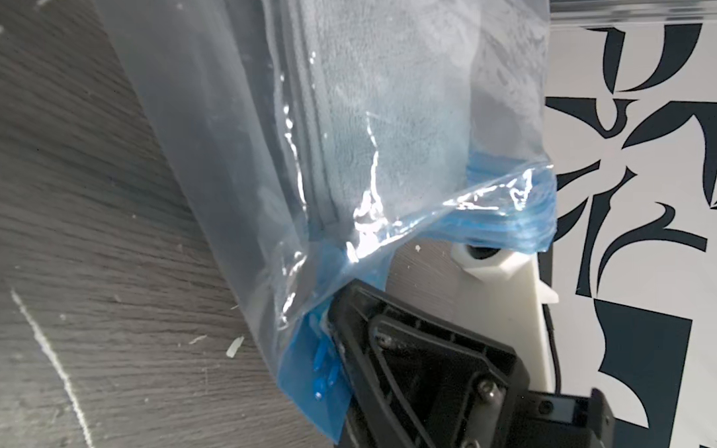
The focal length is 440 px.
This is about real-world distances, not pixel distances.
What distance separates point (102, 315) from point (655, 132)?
0.87m

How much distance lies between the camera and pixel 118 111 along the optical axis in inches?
5.51

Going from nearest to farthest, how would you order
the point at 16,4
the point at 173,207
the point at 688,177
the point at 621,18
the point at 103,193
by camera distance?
the point at 16,4
the point at 103,193
the point at 173,207
the point at 688,177
the point at 621,18

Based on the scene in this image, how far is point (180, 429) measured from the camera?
0.580ft

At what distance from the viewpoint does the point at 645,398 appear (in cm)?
66.7

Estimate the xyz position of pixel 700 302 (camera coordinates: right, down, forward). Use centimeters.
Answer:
(51.4, 11.4, 67.4)

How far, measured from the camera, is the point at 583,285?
2.452 ft

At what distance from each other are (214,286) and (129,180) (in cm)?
5.6

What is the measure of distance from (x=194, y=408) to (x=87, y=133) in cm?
11.1

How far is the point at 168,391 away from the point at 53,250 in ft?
0.23

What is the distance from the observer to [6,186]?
11.5cm

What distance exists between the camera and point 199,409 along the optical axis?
0.18 metres

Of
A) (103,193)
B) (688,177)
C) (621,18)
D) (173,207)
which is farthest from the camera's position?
(621,18)

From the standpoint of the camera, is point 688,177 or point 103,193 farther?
point 688,177

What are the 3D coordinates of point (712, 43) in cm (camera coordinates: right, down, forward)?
(57.6, -27.2, 76.8)

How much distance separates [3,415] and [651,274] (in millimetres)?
818

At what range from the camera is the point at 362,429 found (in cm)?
13.6

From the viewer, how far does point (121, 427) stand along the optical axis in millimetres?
152

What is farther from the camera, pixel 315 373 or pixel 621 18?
pixel 621 18

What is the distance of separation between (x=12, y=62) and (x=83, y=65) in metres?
0.02

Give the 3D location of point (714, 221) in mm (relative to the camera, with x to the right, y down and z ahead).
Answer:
(543, -1, 696)

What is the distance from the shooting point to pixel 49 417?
0.13m

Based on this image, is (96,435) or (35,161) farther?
(96,435)
